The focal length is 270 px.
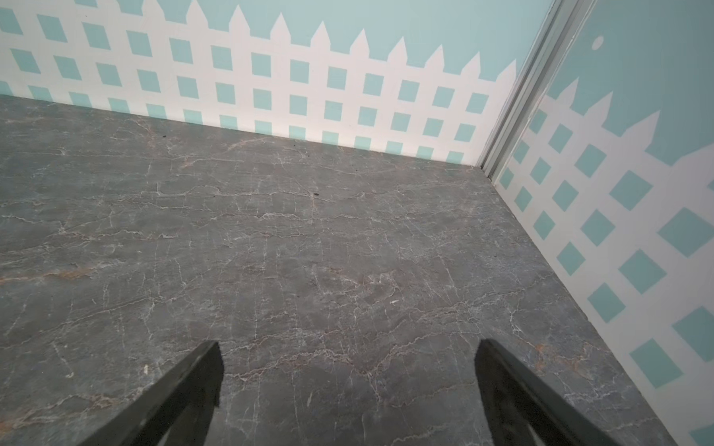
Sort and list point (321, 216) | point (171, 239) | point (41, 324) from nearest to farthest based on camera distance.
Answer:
point (41, 324) → point (171, 239) → point (321, 216)

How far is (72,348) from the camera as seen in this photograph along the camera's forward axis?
0.173 meters

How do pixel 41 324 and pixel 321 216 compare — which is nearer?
pixel 41 324

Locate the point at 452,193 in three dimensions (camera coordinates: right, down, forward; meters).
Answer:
(0.140, -0.042, 0.397)

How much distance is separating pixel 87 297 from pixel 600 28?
0.594m

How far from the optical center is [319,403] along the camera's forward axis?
0.179 metres

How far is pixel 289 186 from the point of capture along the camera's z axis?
340mm

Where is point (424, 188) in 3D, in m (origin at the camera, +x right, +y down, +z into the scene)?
(0.099, -0.049, 0.394)

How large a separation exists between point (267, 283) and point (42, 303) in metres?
0.155

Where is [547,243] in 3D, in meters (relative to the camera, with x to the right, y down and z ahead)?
(0.266, 0.026, 0.385)

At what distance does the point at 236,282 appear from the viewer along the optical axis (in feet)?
0.753

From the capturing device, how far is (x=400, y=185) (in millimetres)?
389

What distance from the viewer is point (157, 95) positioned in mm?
426

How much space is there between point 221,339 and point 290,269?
76 mm

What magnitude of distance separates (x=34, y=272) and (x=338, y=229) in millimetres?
252

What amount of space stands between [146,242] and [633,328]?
0.473 metres

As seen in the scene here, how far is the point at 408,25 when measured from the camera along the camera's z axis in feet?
1.245

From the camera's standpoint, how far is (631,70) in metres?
0.293

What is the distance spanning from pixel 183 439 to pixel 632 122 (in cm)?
43.5

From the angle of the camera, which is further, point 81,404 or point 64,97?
point 64,97

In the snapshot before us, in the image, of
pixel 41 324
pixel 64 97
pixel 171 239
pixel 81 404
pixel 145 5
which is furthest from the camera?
pixel 64 97

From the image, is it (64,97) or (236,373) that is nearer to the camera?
(236,373)

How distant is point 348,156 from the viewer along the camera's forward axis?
0.424m
